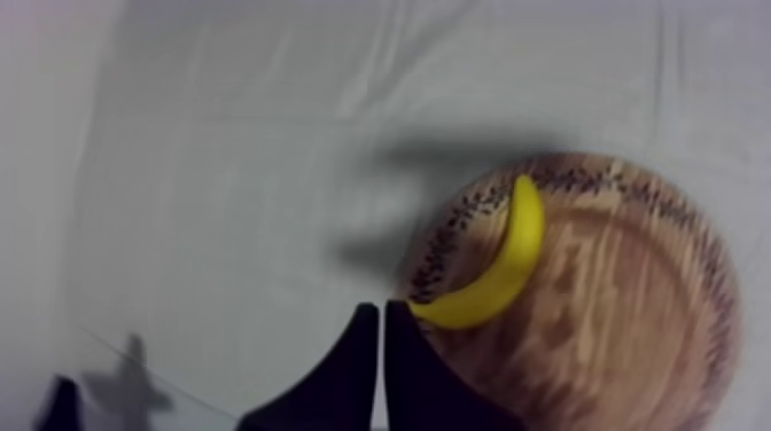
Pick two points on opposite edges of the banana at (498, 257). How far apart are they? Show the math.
Real span ≈ 12.7 cm
Edges: (439, 327), (543, 206)
Apparent span = sqrt((543 - 439)^2 + (327 - 206)^2) = 160 px
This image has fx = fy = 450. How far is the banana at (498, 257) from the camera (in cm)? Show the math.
Depth = focal length * real span / apparent span = 450 * 12.7 / 160 = 35.7 cm
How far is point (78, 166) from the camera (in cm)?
56.5
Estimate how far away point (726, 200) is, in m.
0.314
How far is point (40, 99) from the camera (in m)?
0.494
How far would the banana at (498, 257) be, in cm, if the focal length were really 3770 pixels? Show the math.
Depth = focal length * real span / apparent span = 3770 * 12.7 / 160 = 299.2 cm
